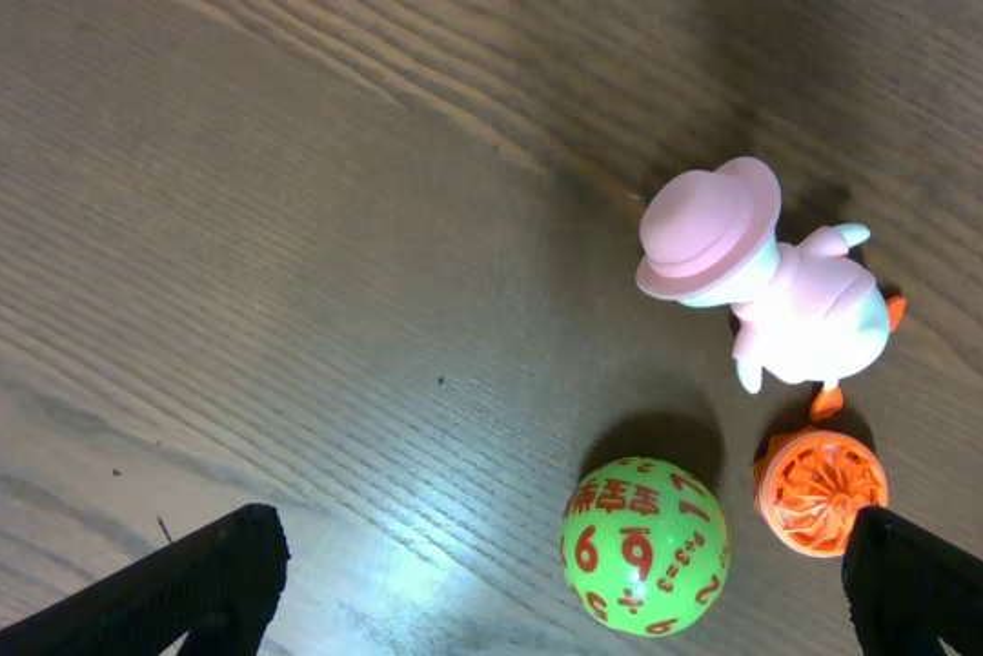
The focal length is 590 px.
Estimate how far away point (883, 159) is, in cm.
26.5
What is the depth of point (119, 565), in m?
0.273
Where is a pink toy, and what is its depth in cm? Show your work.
Position in the image: (818, 319)
Edge pixels: (658, 193), (872, 359)
Size in pixels = sqrt((872 - 658)^2 + (359 - 193)^2) = 271 px
True size ≈ 10.3 cm
Distance from the camera = focal length * true size / size in pixels = 590 * 10.3 / 271 = 22.4 cm
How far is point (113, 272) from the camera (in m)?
0.273
